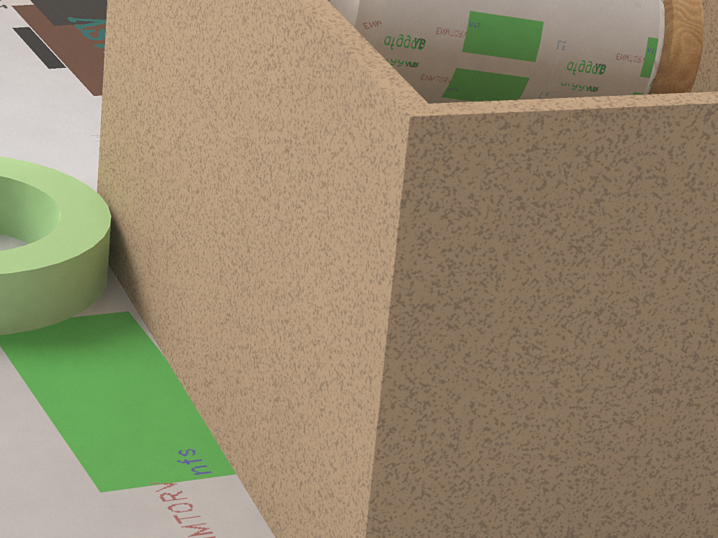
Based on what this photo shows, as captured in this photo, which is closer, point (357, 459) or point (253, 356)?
point (357, 459)

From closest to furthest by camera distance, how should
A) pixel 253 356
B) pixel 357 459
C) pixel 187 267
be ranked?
pixel 357 459
pixel 253 356
pixel 187 267

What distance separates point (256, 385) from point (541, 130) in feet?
0.544

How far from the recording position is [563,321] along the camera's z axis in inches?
29.18

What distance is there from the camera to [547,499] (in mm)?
766

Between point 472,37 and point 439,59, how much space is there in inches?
0.50

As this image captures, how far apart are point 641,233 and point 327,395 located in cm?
10.5

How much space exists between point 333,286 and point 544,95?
13.3 cm

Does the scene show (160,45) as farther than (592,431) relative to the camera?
Yes

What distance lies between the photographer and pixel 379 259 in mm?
725

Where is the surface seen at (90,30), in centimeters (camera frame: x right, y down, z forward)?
(-12.5, -11.1, 123.8)

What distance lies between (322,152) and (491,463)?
0.334 ft

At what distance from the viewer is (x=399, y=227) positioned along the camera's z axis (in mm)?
710

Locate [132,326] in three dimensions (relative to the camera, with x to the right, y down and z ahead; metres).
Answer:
(-0.082, 0.021, 0.955)

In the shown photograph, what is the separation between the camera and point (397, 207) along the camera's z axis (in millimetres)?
709

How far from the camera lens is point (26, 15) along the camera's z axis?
124.9 centimetres

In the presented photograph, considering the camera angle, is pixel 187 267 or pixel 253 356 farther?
pixel 187 267

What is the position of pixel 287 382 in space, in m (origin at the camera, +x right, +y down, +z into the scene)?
(-0.022, 0.034, 0.808)

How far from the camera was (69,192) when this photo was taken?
3.281 ft

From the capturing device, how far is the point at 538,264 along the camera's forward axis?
2.396 ft

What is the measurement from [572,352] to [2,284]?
0.860 ft

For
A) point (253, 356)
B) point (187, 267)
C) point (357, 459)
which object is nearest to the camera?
point (357, 459)

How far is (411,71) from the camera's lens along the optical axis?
2.749 feet
